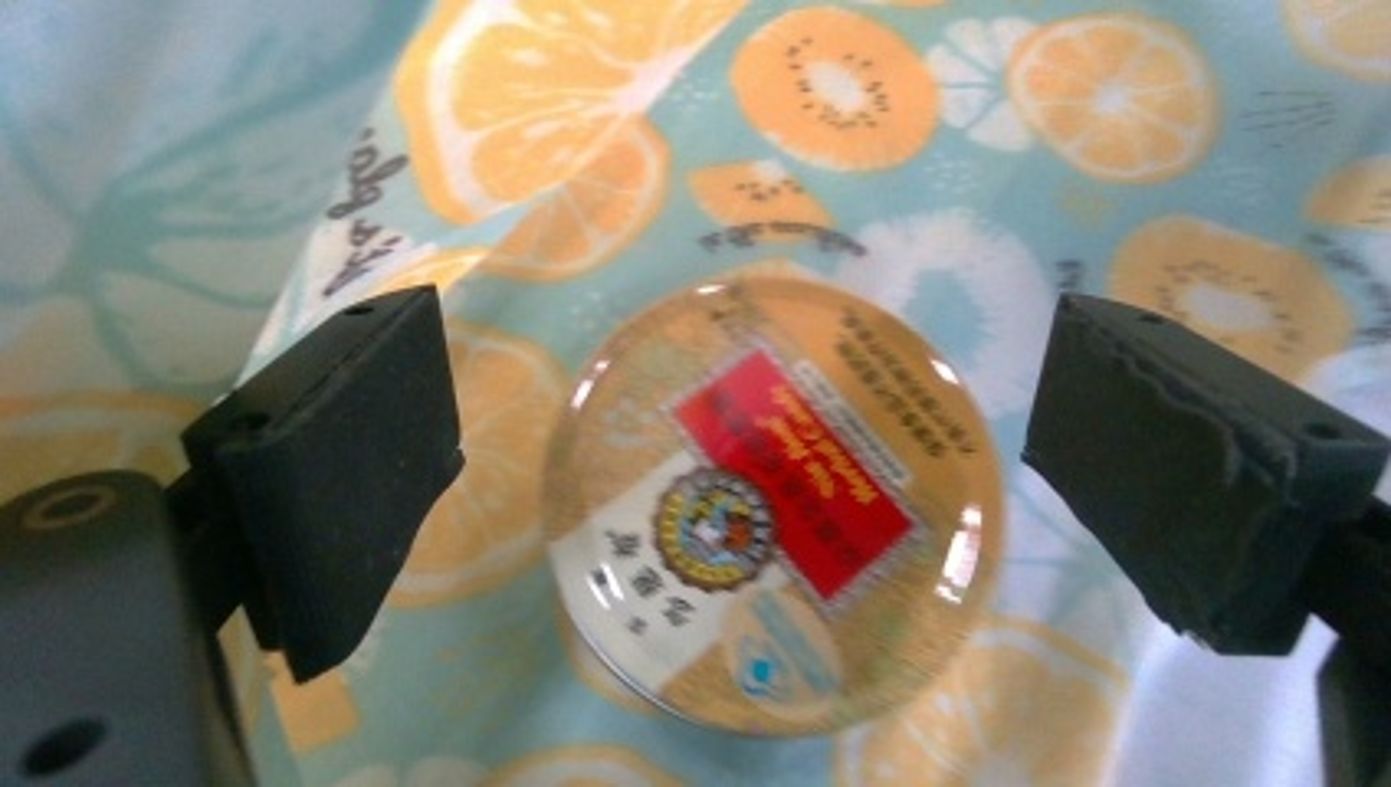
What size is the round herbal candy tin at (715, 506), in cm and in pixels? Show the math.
Real span ≈ 6.8 cm
Endpoints: (546, 506), (1002, 506)
Span in pixels = 1002 − 546 = 456 px
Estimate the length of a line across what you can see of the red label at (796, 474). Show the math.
Real span ≈ 3.6 cm
Endpoints: (718, 381), (869, 562)
Span in pixels = √((869 − 718)² + (562 − 381)²) = 236 px
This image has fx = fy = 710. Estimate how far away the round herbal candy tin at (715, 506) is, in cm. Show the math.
Distance = focal length × real span / span in pixels = 710 × 6.8 / 456 = 10.6 cm
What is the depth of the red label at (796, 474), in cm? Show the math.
Distance = focal length × real span / span in pixels = 710 × 3.6 / 236 = 10.8 cm
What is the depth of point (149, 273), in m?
0.14
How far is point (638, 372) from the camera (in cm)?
11.3
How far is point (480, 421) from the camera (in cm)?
13.1
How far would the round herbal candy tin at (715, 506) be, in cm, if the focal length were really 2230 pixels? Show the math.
Distance = focal length × real span / span in pixels = 2230 × 6.8 / 456 = 33.3 cm
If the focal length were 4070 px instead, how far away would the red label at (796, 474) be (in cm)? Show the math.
Distance = focal length × real span / span in pixels = 4070 × 3.6 / 236 = 62.1 cm
